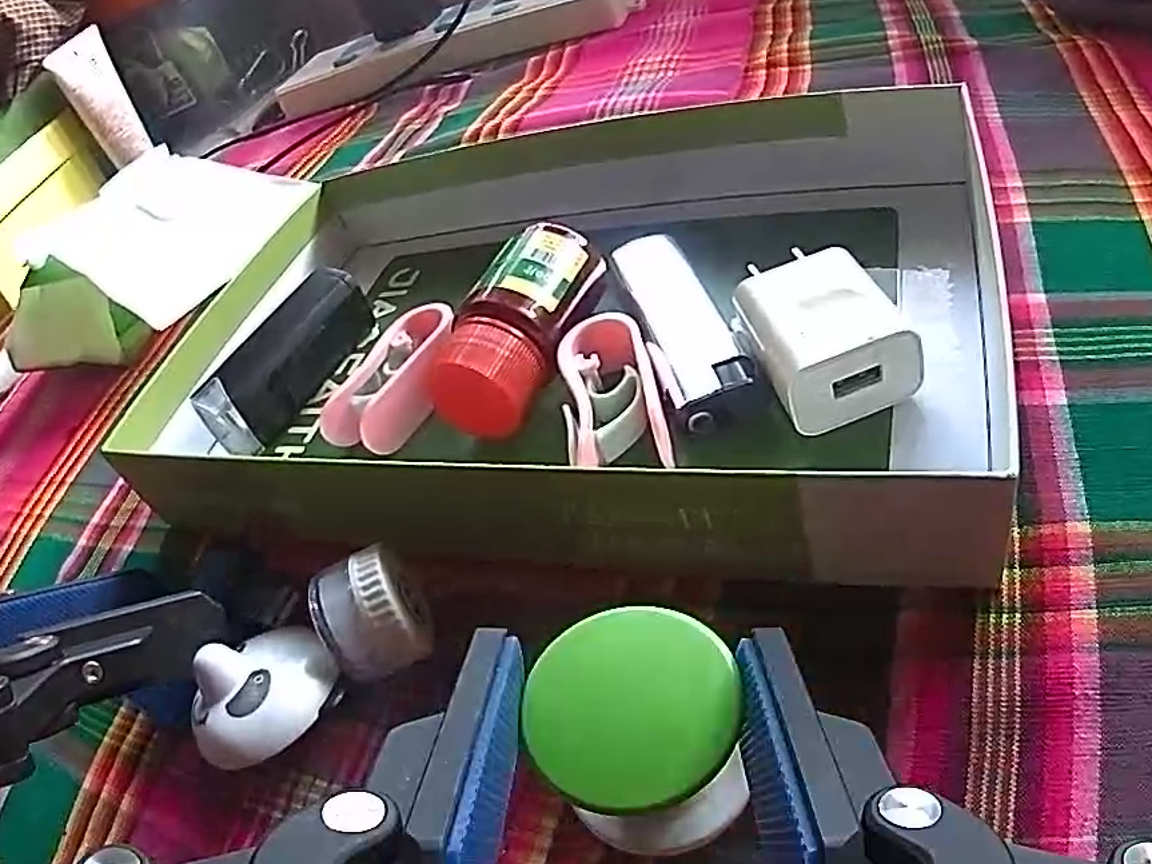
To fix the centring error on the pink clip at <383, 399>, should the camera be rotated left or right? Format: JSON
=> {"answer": "left"}
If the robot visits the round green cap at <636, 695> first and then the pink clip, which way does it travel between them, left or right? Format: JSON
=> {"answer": "left"}
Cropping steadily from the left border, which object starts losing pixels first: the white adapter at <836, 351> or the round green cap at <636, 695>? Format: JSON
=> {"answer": "the round green cap"}
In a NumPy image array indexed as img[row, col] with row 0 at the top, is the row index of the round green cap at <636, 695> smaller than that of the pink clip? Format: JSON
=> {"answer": "no"}
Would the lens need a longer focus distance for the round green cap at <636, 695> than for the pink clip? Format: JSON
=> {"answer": "no"}
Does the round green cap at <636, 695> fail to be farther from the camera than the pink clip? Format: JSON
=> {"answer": "yes"}
